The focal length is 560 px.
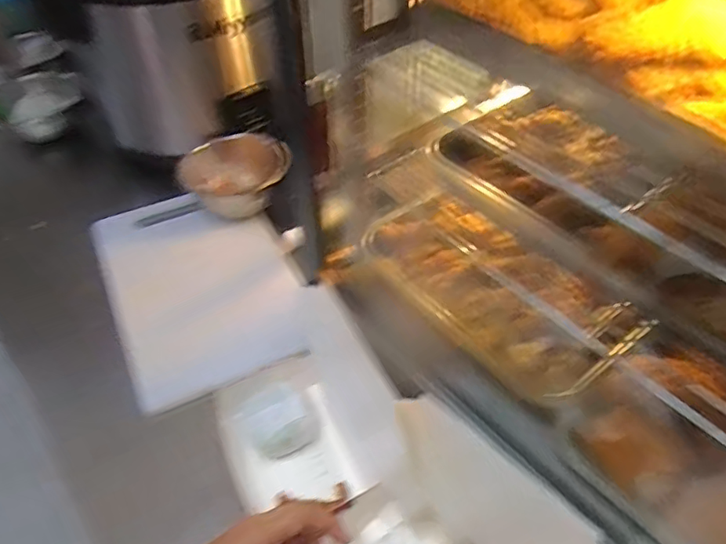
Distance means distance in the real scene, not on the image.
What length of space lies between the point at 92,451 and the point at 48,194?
847mm

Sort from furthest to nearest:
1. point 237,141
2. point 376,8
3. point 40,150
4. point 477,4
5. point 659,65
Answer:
point 40,150 > point 237,141 > point 376,8 > point 477,4 > point 659,65

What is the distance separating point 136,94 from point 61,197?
0.346 m

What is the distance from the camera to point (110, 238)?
0.966 metres

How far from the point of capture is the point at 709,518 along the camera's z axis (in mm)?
433

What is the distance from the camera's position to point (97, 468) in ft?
5.790

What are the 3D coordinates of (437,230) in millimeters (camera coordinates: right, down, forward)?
(84, -48, 638)

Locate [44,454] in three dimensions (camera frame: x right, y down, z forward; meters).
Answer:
(-0.993, 0.568, 1.723)

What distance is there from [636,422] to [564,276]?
179mm

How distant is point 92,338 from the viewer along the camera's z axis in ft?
5.580

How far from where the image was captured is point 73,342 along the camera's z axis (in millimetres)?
1716

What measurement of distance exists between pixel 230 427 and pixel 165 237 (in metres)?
0.463

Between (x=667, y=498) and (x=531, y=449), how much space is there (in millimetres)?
108

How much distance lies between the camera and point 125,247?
984 mm

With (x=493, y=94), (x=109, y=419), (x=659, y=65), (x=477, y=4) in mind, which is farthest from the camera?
(x=109, y=419)

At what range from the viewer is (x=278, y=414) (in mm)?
630

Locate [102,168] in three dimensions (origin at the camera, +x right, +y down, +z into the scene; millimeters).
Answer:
(-570, -227, 1214)

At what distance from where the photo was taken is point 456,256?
2.036ft

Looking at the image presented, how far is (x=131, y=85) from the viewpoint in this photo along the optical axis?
3.823 ft

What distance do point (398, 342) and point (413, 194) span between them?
176 millimetres

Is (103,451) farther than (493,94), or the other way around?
(103,451)

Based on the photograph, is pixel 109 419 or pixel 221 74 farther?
pixel 109 419

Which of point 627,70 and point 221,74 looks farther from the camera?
point 221,74
